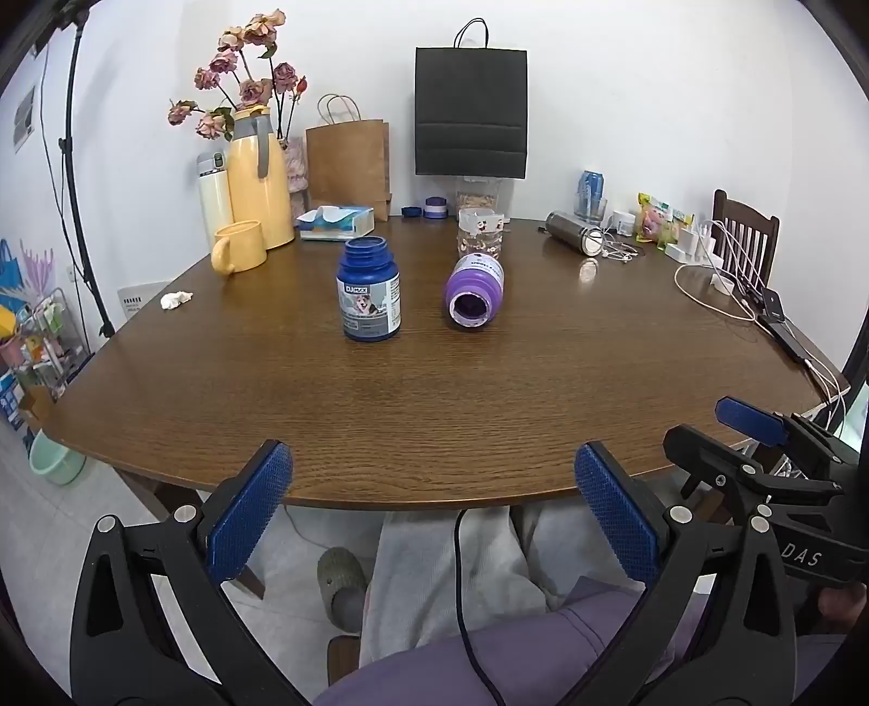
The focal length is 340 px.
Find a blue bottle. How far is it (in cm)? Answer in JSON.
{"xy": [369, 295], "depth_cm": 31.4}
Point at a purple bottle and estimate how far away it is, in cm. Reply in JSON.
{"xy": [475, 285], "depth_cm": 33.9}
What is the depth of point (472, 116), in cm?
60.8
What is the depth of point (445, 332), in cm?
36.5
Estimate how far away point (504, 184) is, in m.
0.816
